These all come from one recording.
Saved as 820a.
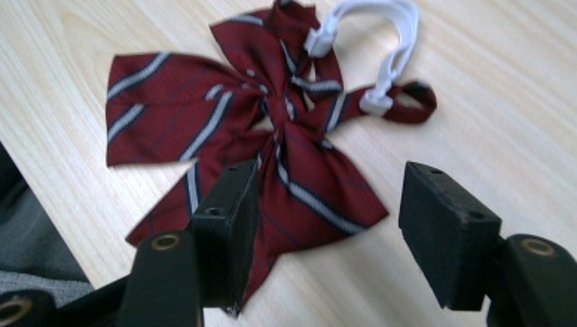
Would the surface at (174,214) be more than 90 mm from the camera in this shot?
Yes
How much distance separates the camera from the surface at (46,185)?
Depth: 171 mm.
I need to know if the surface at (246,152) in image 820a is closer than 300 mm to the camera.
Yes
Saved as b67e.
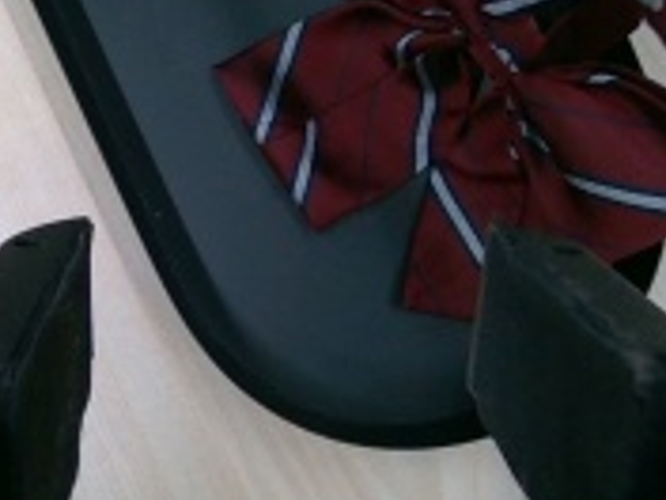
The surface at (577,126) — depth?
Maybe 225 mm.
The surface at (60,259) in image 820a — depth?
Looks like 263 mm.
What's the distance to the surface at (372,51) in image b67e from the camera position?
That's 266 mm.
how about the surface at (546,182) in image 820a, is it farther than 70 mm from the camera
Yes
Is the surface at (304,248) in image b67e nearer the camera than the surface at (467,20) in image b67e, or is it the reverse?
The surface at (467,20) in image b67e is closer.
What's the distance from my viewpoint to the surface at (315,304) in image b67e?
It's about 271 mm away.
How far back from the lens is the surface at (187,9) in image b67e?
264 mm from the camera.
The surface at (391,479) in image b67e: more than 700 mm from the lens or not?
No
